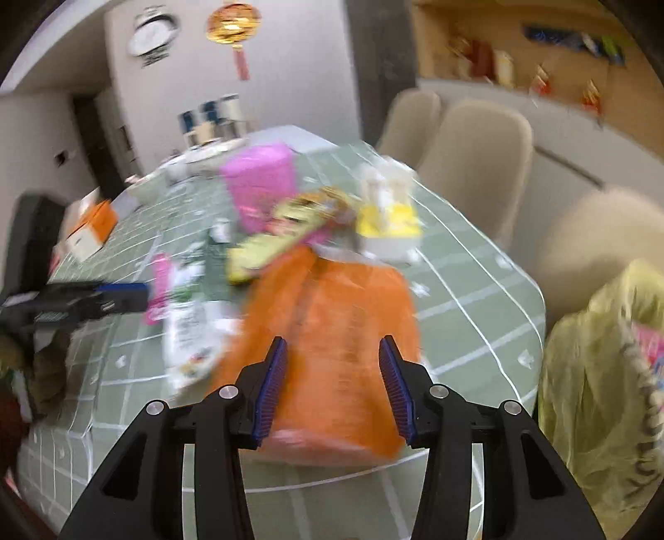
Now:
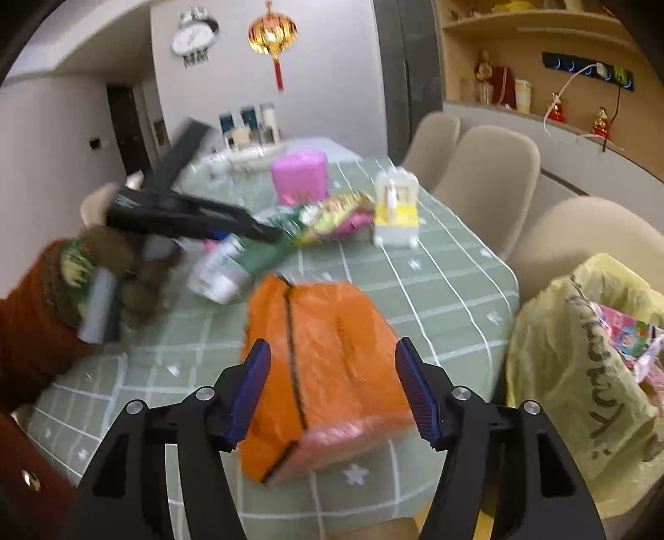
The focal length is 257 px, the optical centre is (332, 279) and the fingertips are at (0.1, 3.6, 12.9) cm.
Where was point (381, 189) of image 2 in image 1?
[364, 184]
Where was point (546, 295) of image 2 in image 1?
[584, 324]
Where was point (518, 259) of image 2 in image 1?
[542, 270]
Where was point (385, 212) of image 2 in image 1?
[374, 216]
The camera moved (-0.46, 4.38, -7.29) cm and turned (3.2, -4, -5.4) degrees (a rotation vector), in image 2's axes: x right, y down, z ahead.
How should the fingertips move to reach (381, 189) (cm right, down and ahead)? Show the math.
Same point in image 1: (364, 184)
Lens distortion: too large to triangulate
Estimated depth ~ 31.9 cm
Right of the camera ~ 6.4 cm
Down from the camera ~ -11.9 cm
From the fingertips = (right, down, depth) - fingertips = (6.4, -11.9, 31.9) - (0.1, 3.6, 12.9) = (6.3, -15.5, 19.0) cm
If I closed now, would that point be between the fingertips? no
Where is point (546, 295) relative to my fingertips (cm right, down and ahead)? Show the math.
Same point in image 1: (584, 324)
Lens distortion: too large to triangulate
Estimated depth ~ 17.6 cm
Right of the camera ~ 19.8 cm
Down from the camera ~ 1.4 cm
From the fingertips = (right, down, depth) - fingertips = (19.8, 1.4, 17.6) - (0.1, 3.6, 12.9) = (19.7, -2.2, 4.7) cm
If I closed now, would that point be between the fingertips? no
